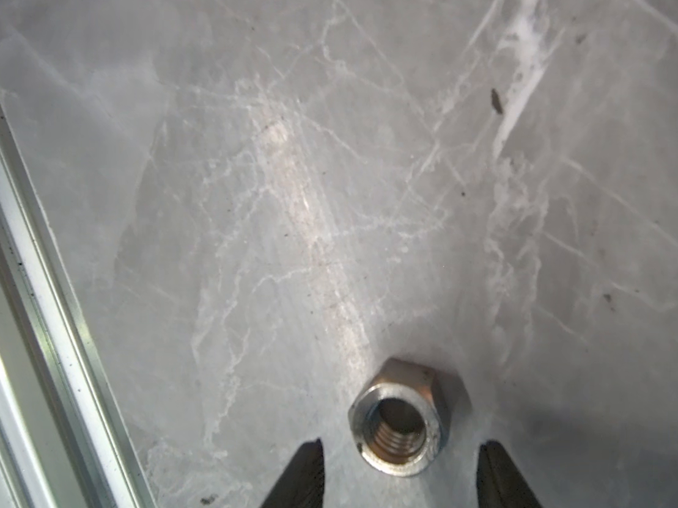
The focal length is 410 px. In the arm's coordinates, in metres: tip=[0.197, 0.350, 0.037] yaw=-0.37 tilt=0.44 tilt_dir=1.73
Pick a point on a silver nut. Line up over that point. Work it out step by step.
Silver nut: pixel (398, 416)
Where the gripper would land: (410, 422)
Error right in the image: about -0.004 m
Error up in the image: about -0.001 m
Image right, in the arm's axes = (cos(yaw), sin(yaw)) = (cos(-0.37), sin(-0.37)) = (0.932, -0.362)
Image up, in the arm's axes = (-sin(yaw), cos(yaw)) = (0.362, 0.932)
Move = error right * image right + error up * image up = -0.004 * (0.932, -0.362) + (-0.001) * (0.362, 0.932) = (-0.004, 0.001) m
New position = tip + move = (0.197, 0.350) + (-0.004, 0.001) = (0.193, 0.351) m
Distance to move = sqrt((-0.004)^2 + 0.001^2) = 0.004 m
Lined up before the move (within 0.02 m)? 0.004 < 0.02, so yes
